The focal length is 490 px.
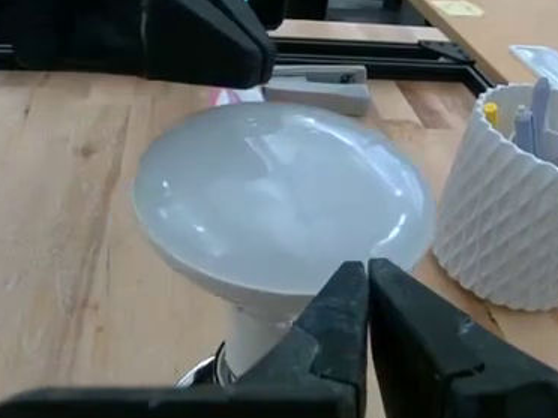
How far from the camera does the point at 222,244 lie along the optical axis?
13.5cm

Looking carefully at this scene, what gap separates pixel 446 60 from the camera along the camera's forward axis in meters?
0.61

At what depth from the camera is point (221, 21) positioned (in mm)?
131

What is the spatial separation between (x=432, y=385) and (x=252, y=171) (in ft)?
0.34

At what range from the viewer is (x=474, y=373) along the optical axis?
0.06m

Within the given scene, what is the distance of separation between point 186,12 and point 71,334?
0.23 metres

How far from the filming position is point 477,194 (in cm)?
30.3

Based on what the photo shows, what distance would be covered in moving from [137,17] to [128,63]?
0.01 m

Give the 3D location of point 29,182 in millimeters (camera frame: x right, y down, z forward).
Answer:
(-197, -22, 400)

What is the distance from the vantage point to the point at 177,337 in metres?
0.30

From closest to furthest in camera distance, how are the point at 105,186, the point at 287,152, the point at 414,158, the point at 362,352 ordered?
the point at 362,352 < the point at 287,152 < the point at 105,186 < the point at 414,158

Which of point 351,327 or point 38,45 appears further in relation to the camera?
point 38,45

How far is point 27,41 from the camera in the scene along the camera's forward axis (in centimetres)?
15.0

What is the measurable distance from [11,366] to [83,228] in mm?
112

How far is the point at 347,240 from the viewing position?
0.451ft

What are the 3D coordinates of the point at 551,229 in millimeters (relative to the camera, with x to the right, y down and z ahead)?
(163, 13, 278)

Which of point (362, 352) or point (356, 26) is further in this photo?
point (356, 26)

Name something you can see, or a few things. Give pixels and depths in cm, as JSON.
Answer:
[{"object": "dome", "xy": [272, 200], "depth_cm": 14.6}]
